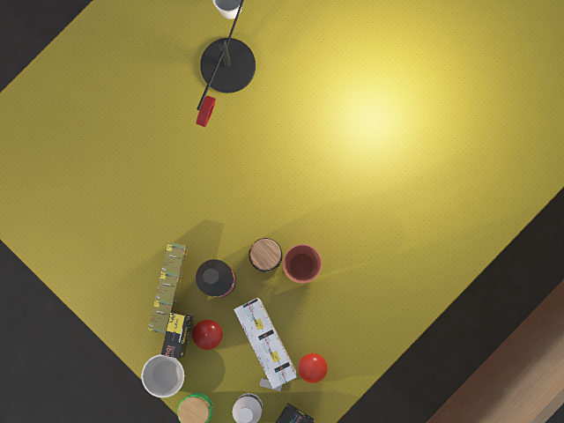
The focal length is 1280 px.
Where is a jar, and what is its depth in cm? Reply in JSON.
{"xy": [265, 255], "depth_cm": 271.3}
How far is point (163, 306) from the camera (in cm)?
271.8
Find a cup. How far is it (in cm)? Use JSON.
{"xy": [162, 375], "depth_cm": 278.5}
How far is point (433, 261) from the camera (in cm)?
280.6
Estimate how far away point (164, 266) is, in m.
2.73
